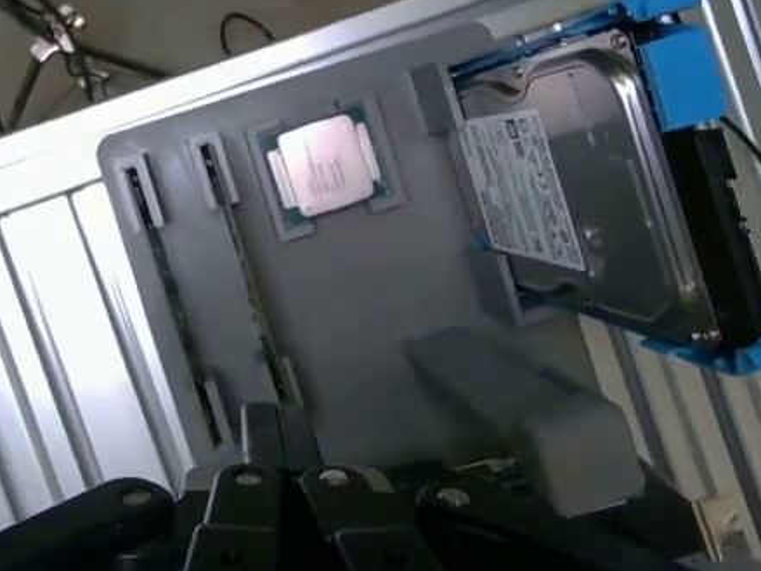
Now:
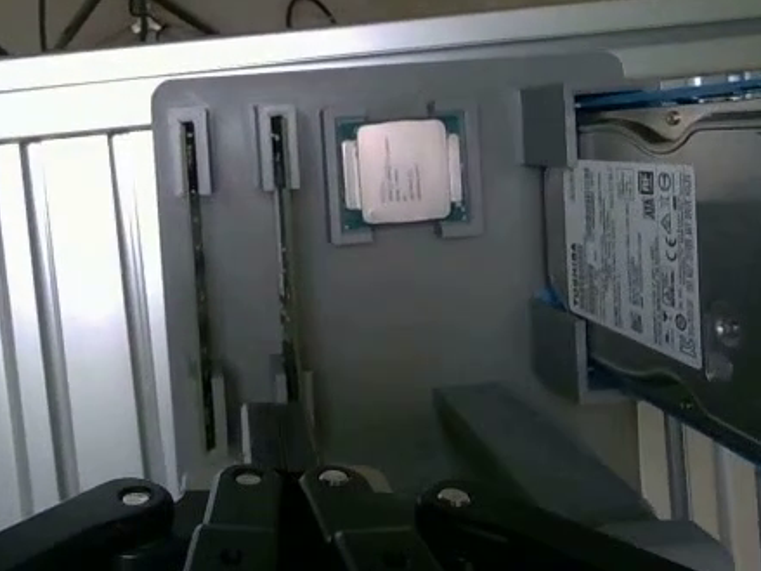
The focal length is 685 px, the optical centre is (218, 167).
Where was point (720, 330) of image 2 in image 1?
[588, 235]
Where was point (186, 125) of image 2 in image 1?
[129, 171]
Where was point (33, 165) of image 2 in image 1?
[8, 237]
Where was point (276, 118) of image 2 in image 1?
[205, 147]
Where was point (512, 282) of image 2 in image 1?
[444, 236]
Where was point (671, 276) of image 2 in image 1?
[548, 201]
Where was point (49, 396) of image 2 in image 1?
[69, 437]
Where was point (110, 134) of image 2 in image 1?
[68, 194]
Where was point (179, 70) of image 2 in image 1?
[114, 124]
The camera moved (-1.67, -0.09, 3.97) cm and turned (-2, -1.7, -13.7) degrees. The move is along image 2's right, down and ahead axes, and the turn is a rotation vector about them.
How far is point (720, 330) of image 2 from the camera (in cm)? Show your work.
Same point in image 1: (588, 235)
Lens distortion: small
Without the rotation = (588, 235) rotated by (2, 1.7, 13.7) degrees = (588, 301)
Disparity in x = 588 - 720 = -132 px
Pixels from centre = 588 - 218 = 370 px
Depth = (focal length * move right - pixels from centre * move ahead) / disparity = (685 * (-1.67) - 370 * 3.97) / (-132) = (-1143.95 - 1468.9) / (-132) = -2612.85 / (-132) = 19.8 cm
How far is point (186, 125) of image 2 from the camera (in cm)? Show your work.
Same point in image 1: (129, 171)
Lens distortion: small
Without the rotation = (129, 171) rotated by (2, 1.7, 13.7) degrees = (154, 129)
Disparity in x = 154 - 186 = -32 px
Pixels from centre = 154 - 218 = -64 px
Depth = (focal length * move right - pixels from centre * move ahead) / disparity = (685 * (-1.67) - (-64) * 3.97) / (-32) = (-1143.95 - (-254.08)) / (-32) = -889.87 / (-32) = 27.8 cm
